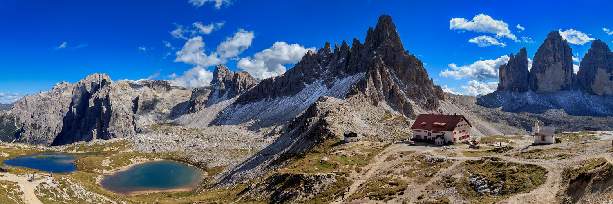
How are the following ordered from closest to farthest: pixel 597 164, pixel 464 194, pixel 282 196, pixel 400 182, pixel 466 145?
1. pixel 597 164
2. pixel 464 194
3. pixel 400 182
4. pixel 282 196
5. pixel 466 145

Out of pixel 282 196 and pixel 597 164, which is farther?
pixel 282 196

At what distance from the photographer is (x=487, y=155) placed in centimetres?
4944

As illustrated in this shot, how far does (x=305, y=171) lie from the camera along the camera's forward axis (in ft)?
193

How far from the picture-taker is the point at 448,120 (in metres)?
74.6

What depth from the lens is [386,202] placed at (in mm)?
37312

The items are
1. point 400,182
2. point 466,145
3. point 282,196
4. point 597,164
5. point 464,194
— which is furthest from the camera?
point 466,145

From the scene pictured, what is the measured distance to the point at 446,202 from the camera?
3397cm

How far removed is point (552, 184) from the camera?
30.5 m

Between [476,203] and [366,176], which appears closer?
[476,203]

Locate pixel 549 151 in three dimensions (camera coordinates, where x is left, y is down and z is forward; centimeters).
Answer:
(-3599, 740, 4331)

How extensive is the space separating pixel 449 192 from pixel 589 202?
46.6ft

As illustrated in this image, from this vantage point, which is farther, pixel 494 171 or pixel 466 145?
pixel 466 145

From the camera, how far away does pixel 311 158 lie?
7406 centimetres

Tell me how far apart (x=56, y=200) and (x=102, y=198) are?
9740 mm

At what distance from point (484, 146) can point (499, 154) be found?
16.4 meters

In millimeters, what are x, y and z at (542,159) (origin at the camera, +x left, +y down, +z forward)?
(-32106, 7811, 39844)

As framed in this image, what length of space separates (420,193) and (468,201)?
6.01 meters

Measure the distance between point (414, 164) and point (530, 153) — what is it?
16972 millimetres

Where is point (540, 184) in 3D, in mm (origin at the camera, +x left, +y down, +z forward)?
(-25057, 8878, 31422)

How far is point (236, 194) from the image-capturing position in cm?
6769

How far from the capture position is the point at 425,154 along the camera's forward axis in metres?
56.8

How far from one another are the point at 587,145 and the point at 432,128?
33528mm
